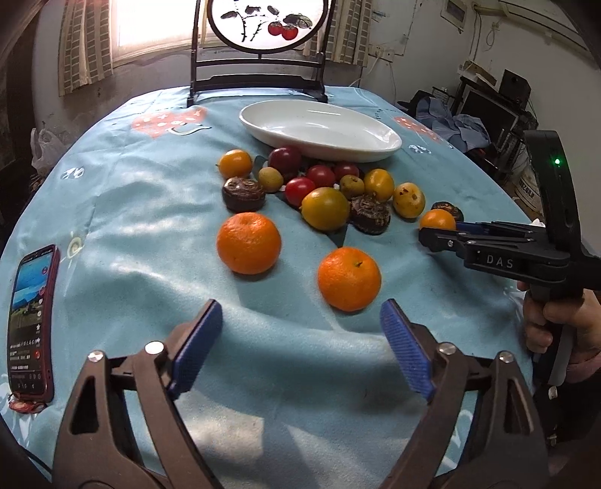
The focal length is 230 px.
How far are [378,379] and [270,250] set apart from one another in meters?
0.106

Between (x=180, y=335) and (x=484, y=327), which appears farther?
(x=484, y=327)

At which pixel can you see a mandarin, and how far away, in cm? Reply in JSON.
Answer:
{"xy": [349, 278], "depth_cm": 13.9}

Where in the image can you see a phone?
(32, 324)

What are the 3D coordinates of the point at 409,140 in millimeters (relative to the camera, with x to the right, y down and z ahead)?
(218, -196, 397)

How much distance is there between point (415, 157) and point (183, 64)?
1145 millimetres

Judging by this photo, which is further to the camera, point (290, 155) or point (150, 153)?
point (150, 153)

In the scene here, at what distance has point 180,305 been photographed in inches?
4.85

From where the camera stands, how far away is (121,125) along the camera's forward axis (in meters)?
0.306

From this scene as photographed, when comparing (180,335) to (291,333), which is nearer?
(180,335)

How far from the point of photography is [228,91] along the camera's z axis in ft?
1.754

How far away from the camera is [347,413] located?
99 millimetres

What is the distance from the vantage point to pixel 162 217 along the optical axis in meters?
0.191

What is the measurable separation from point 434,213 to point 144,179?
32.3 cm

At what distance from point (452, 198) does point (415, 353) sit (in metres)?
0.307

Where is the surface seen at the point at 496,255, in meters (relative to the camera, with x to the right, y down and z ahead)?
(0.128, 0.011, 0.110)

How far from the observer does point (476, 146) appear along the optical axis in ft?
2.726

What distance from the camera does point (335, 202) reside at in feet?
0.632

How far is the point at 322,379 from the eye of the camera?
0.110 metres
